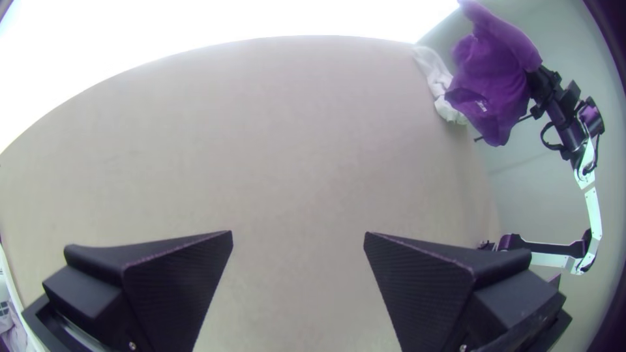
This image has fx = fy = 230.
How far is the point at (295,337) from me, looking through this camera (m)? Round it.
0.25 m.
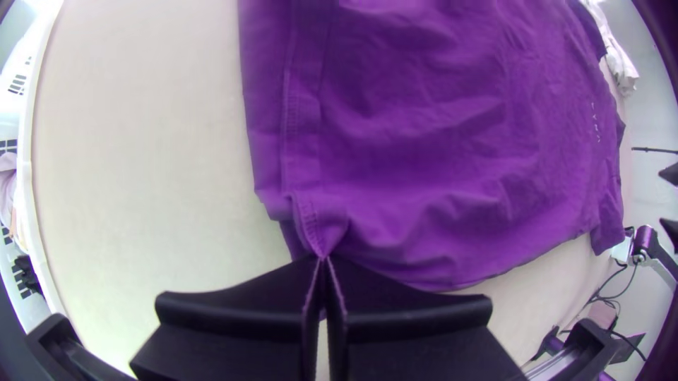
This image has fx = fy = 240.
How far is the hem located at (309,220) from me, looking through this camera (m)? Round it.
0.11 m.
